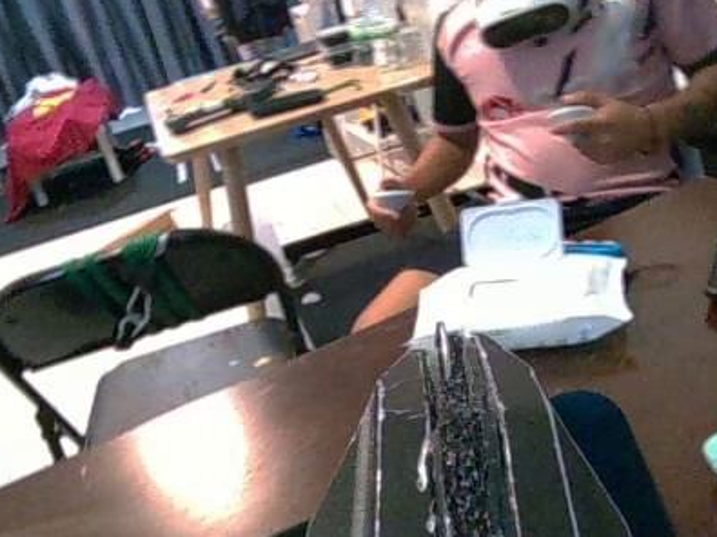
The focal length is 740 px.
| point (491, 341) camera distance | 9.8 cm |
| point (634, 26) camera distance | 102.5 cm |
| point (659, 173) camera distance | 107.5 cm |
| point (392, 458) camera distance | 8.0 cm |
